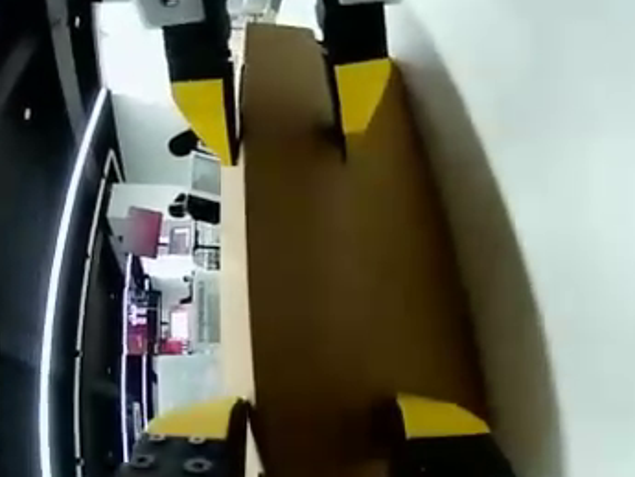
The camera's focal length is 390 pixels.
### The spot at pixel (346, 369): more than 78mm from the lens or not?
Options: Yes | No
Yes

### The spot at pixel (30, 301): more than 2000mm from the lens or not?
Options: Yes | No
Yes

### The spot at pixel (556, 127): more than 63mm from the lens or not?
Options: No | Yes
Yes

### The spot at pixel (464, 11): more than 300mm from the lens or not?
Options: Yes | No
No

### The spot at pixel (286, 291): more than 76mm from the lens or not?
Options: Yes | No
Yes

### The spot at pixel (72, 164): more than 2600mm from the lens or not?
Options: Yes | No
Yes

